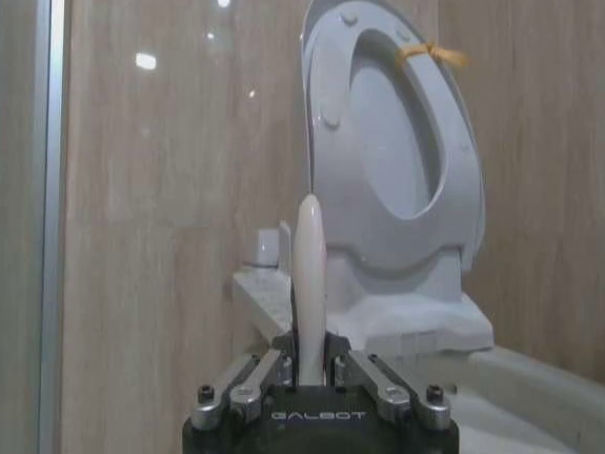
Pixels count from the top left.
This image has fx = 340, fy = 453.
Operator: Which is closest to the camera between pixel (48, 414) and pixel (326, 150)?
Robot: Pixel (326, 150)
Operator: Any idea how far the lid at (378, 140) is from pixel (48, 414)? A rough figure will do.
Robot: Roughly 29 inches
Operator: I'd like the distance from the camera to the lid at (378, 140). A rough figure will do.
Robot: Roughly 27 inches
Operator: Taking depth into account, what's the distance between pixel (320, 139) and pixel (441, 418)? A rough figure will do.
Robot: Roughly 18 inches
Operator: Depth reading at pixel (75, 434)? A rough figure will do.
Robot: Roughly 26 inches
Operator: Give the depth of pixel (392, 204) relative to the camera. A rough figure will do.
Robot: Roughly 26 inches
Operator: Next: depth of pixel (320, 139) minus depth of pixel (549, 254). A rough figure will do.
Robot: Roughly -8 inches
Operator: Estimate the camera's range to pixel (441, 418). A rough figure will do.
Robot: Roughly 5 inches
